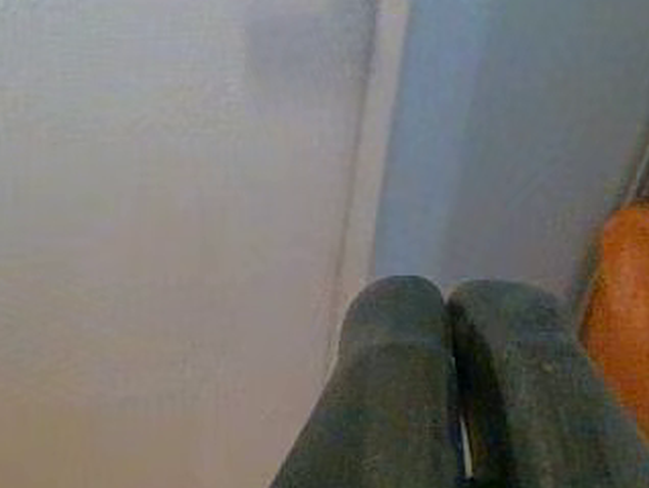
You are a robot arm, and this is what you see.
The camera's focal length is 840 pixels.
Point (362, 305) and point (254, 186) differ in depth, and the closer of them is point (362, 305).
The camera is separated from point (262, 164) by 82.6 cm.
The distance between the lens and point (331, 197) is 87.5 cm.
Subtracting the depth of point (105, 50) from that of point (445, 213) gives 23.7 cm.
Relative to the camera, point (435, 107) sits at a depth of 88.9 cm.
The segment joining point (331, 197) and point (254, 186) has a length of 8.9 cm.
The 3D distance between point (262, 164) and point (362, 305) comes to 73.5 cm.
